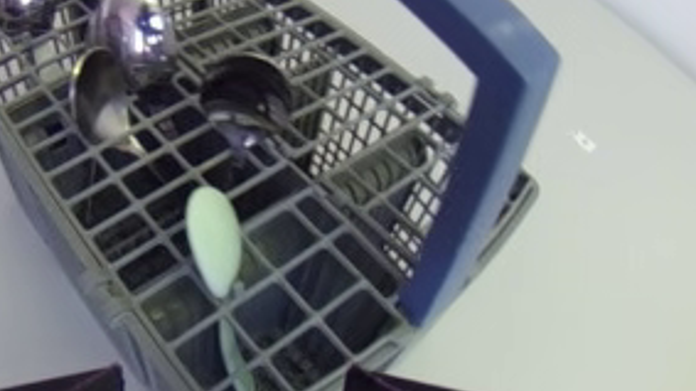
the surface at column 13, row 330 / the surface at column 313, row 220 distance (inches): 7.1
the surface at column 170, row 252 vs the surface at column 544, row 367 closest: surface at column 170, row 252
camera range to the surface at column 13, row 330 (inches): 9.5
